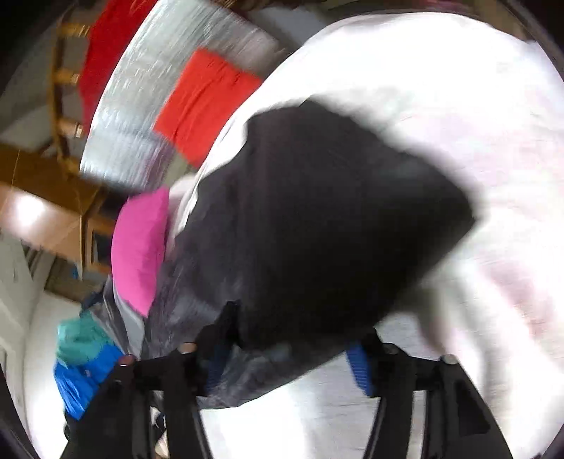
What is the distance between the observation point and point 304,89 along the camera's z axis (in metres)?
0.275

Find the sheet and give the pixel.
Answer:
(457,106)

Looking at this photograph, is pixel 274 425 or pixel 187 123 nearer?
pixel 274 425

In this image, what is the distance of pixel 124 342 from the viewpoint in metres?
0.643

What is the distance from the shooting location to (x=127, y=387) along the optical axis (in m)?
0.048

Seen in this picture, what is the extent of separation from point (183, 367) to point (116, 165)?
1.126 meters

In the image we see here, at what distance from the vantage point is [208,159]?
0.555 m

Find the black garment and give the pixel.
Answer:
(317, 212)

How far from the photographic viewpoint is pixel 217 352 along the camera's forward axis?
7.7 centimetres

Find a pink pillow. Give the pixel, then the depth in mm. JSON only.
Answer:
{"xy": [141, 243], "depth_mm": 490}

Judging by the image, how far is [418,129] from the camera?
0.404ft

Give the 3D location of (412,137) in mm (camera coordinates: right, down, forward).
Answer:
(95, -83, 127)

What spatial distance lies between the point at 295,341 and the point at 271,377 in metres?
0.029

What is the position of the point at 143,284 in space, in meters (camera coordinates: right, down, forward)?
(-0.389, 0.100, 0.495)

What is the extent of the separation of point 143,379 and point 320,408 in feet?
0.394

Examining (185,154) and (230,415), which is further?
(185,154)

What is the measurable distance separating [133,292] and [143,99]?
763 mm

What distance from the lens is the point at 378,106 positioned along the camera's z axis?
0.158 m

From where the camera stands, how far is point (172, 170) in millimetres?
912

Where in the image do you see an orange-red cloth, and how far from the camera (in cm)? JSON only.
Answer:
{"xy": [204, 102], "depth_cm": 58.5}

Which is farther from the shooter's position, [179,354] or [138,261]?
[138,261]
